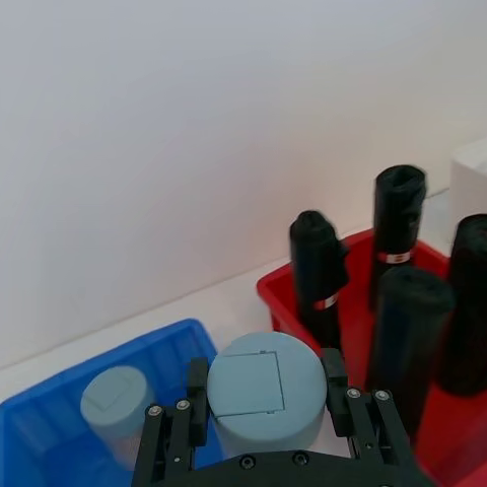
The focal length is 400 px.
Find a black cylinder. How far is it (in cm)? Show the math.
Position in the image: (400, 193)
Opposite edges: (373, 236), (416, 238)
Size in the image = √((416 - 373)² + (238 - 236)²) = 43 px
Real size ≈ 3.6 cm
Distance from the camera = focal length × real size / size in the image = 400 × 3.6 / 43 = 33.5 cm
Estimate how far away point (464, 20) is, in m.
0.48
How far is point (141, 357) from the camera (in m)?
0.35
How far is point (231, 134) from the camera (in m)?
0.42
